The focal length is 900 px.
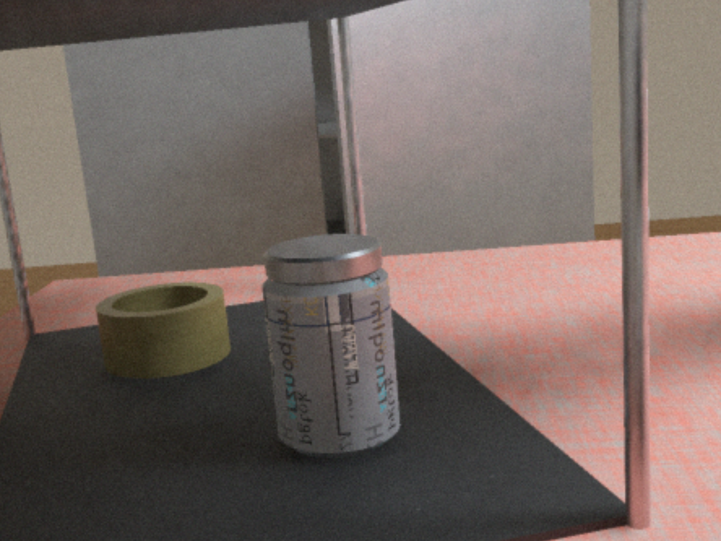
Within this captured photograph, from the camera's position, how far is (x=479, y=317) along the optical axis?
76.2cm

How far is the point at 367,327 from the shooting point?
0.49 metres

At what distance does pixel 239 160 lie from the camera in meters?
1.52

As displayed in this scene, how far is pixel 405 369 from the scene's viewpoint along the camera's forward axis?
2.089ft

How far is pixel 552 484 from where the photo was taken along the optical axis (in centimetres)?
45.7

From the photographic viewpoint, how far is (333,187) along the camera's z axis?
1.81 m

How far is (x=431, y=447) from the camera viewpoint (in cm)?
50.9

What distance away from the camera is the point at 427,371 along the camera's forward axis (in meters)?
0.63
